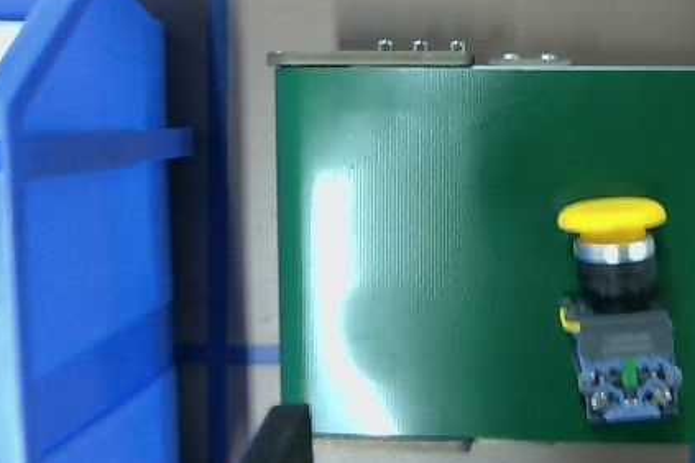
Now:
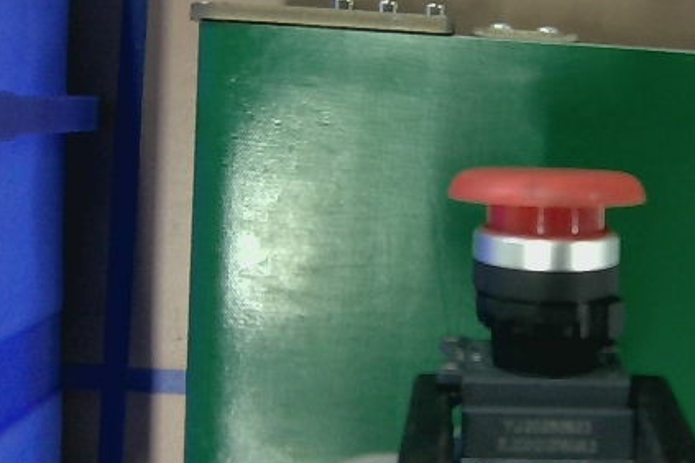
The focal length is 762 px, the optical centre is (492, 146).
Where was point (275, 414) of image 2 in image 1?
[349, 373]
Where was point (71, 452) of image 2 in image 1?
[183, 419]
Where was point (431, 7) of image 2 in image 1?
[454, 44]
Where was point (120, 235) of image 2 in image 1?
[215, 240]
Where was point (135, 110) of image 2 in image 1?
[222, 138]
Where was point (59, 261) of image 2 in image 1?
[168, 263]
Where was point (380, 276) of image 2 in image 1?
[426, 261]
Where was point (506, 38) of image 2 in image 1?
[516, 67]
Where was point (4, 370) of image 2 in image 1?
[134, 349]
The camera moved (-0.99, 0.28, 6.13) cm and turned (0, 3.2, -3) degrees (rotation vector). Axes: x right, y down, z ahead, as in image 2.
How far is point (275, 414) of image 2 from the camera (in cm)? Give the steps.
In image 1: (349, 373)
Lens distortion: small
Without the rotation = (349, 373) rotated by (0, -3.2, 3) degrees = (293, 367)
Shift in y = 367 − 414 = -47 px
Pixels from centre = 367 − 146 = 221 px
Depth = (focal length × move down − pixels from centre × move ahead) ÷ shift = (762 × 0.28 − 221 × 6.13) ÷ (-47) = (213.36 − 1354.73) ÷ (-47) = -1141.37 ÷ (-47) = 24.3 cm
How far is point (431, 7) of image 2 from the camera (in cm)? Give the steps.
In image 1: (454, 44)
Lens distortion: small
Without the rotation = (454, 44) rotated by (0, -3.2, 3) degrees = (417, 41)
Shift in y = 41 − 7 = 34 px
Pixels from centre = 41 − 146 = -105 px
Depth = (focal length × move down − pixels from centre × move ahead) ÷ shift = (762 × 0.28 − (-105) × 6.13) ÷ 34 = (213.36 − (-643.65)) ÷ 34 = 857.01 ÷ 34 = 25.2 cm
